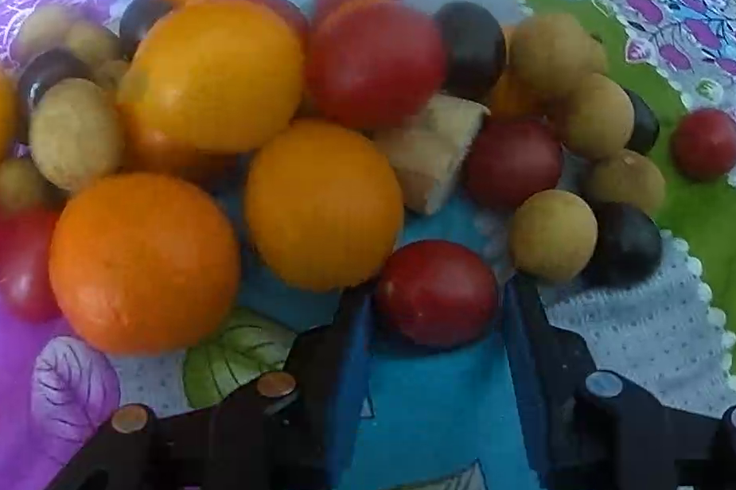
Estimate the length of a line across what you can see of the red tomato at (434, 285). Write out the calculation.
Actual size: about 2.7 cm
Endpoints: (425, 239), (447, 352)
Size in pixels = sqrt((447 - 425)^2 + (352 - 239)^2) = 115 px
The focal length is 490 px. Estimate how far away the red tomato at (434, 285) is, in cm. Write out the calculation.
Depth = focal length * actual size / size in pixels = 490 * 2.7 / 115 = 11.5 cm
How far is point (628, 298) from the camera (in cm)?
12.6
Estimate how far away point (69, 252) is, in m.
0.075
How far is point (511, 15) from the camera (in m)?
0.196
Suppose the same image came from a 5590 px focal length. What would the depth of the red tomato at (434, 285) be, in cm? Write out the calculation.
Depth = focal length * actual size / size in pixels = 5590 * 2.7 / 115 = 131.2 cm
